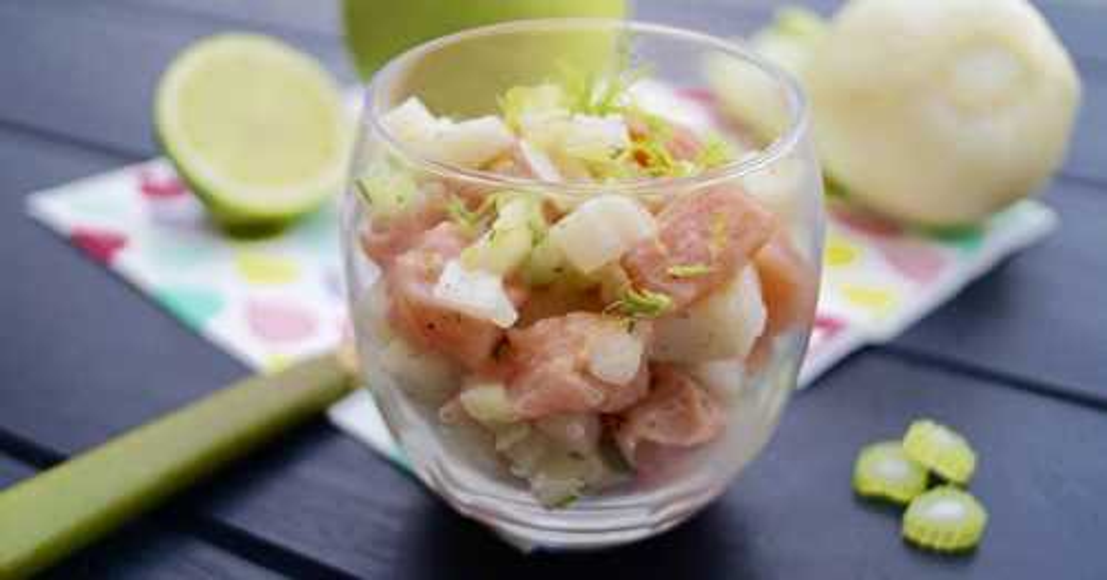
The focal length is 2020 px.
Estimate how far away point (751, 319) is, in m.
0.307
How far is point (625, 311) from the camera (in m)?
0.296
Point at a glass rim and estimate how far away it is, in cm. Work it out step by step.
Pixel: (592, 187)
Endpoints: (366, 102), (809, 116)
Apparent span = sqrt((809 - 366)**2 + (116 - 102)**2) = 443 px
Real span ~ 7.0 cm
Distance = focal length * real span / apparent span = 2020 * 7.0 / 443 = 31.9 cm
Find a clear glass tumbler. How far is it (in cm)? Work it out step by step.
Pixel: (729, 379)
Endpoints: (556, 547), (623, 25)
Apparent span = sqrt((623 - 556)**2 + (547 - 25)**2) = 526 px
Real span ~ 8.4 cm
Distance = focal length * real span / apparent span = 2020 * 8.4 / 526 = 32.3 cm
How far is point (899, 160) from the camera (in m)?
0.444
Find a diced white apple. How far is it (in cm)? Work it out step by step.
Pixel: (714, 324)
Endpoints: (654, 357), (760, 299)
Apparent span = sqrt((760 - 654)**2 + (357 - 299)**2) = 121 px
Real span ~ 1.8 cm
Distance = focal length * real span / apparent span = 2020 * 1.8 / 121 = 30.0 cm
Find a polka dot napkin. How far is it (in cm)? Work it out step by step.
Pixel: (313, 302)
Endpoints: (29, 204), (1048, 231)
Apparent span = sqrt((1048 - 29)**2 + (231 - 204)**2) = 1019 px
Real span ~ 21.7 cm
Distance = focal length * real span / apparent span = 2020 * 21.7 / 1019 = 43.0 cm
